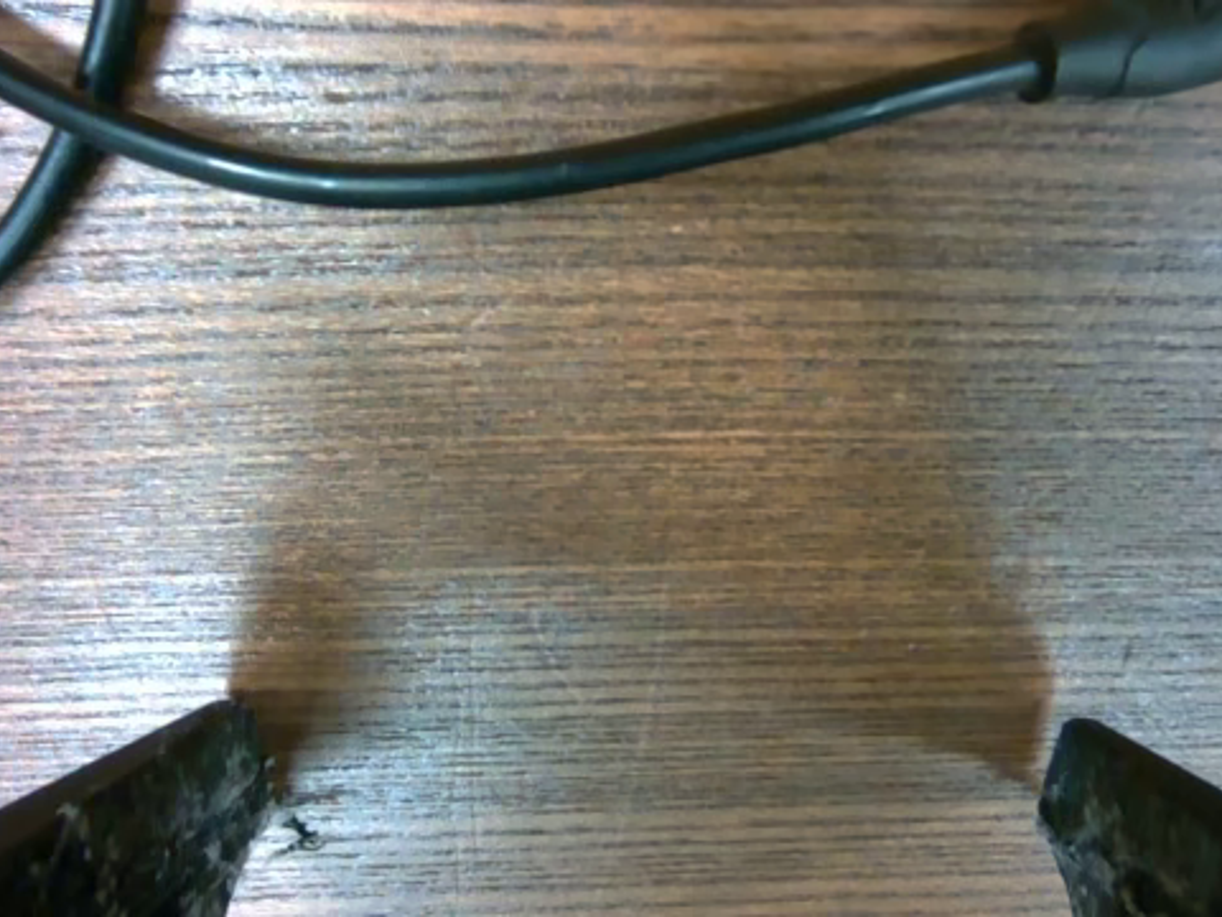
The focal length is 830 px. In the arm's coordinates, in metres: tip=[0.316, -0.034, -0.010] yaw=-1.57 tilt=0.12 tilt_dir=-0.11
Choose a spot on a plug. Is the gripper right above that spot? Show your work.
Plug: at (1131, 49)
Where the gripper would land: (657, 732)
Gap right in the image: about 0.039 m
Gap up in the image: about 0.073 m
Image right, in the arm's axes = (cos(yaw), sin(yaw)) = (cos(-1.57), sin(-1.57)) = (0.001, -1.000)
Image up, in the arm's axes = (-sin(yaw), cos(yaw)) = (1.000, 0.001)
Move = gap right * image right + gap up * image up = 0.039 * (0.001, -1.000) + 0.073 * (1.000, 0.001) = (0.073, -0.039) m
Target = tip + move = (0.316, -0.034) + (0.073, -0.039) = (0.389, -0.073) m
Distance to move = sqrt(0.073^2 + (-0.039)^2) = 0.083 m
Lined up (within 0.02 m)? 0.083 >= 0.02, so no
